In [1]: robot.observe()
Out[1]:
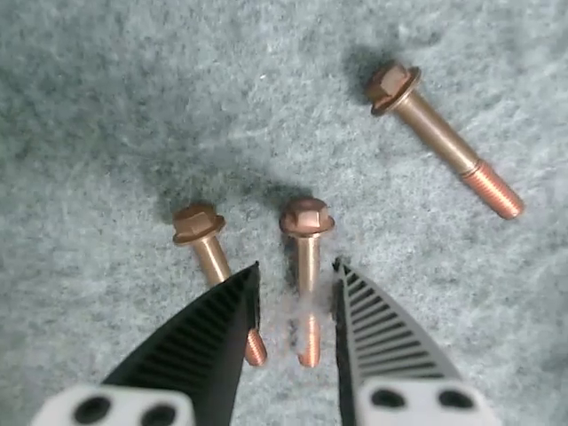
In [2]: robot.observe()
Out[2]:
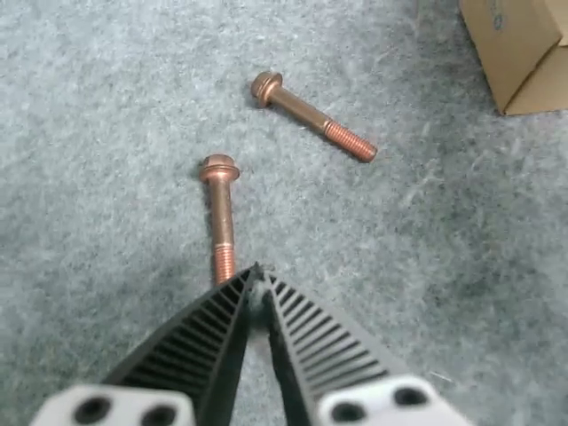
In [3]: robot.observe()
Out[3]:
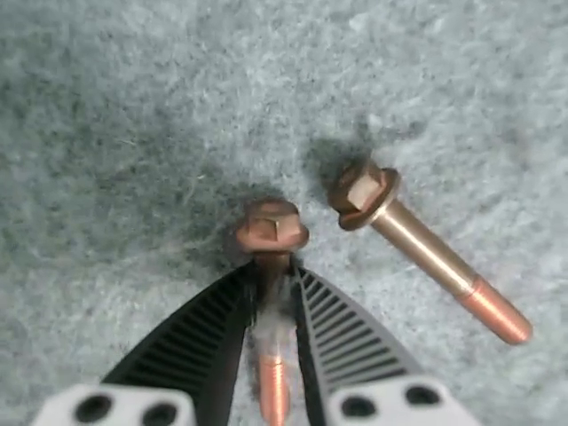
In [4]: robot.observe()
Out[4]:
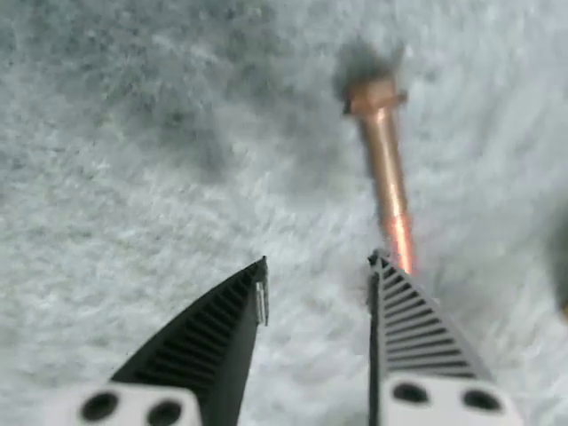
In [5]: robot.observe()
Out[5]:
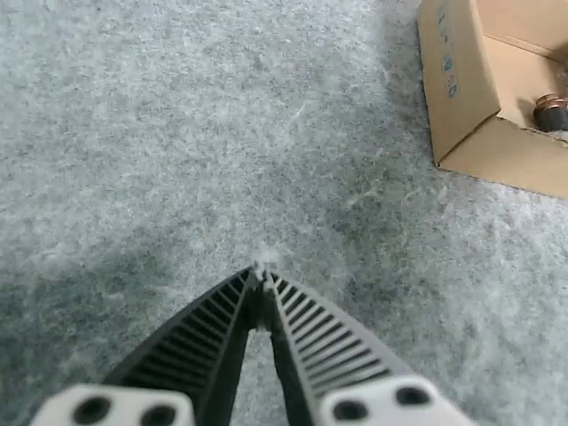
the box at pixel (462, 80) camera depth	9.3 inches.
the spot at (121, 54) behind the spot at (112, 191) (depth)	1.5 inches.
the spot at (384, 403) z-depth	2.8 inches.
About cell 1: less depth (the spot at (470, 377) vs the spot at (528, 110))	The spot at (528, 110).
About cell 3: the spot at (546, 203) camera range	4.5 inches.
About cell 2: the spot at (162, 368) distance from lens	3.3 inches.
